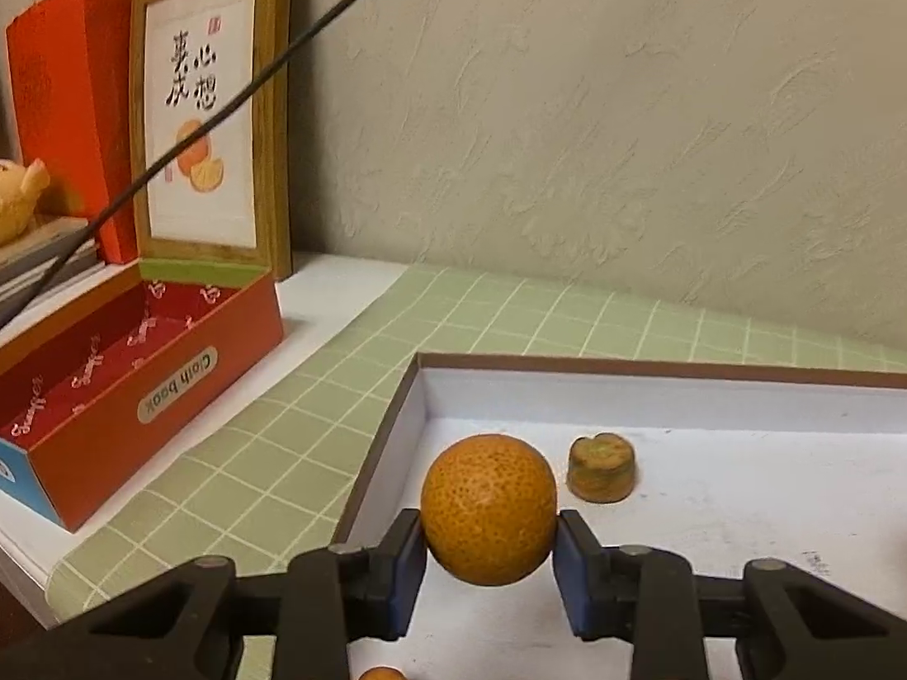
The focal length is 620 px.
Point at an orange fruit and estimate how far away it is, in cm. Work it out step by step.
Pixel: (490, 489)
Edges: (488, 434), (488, 585)
Span in pixels = 585 - 434 = 151 px
Physical span ≈ 3.6 cm
Depth = focal length * physical span / span in pixels = 620 * 3.6 / 151 = 14.8 cm
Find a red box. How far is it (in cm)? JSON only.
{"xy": [68, 50], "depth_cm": 52.6}
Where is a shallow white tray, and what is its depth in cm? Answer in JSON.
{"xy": [857, 479], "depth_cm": 30.4}
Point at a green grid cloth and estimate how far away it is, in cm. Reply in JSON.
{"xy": [261, 493], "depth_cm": 31.5}
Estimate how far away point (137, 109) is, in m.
0.58
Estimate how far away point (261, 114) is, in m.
0.51
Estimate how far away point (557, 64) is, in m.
0.46
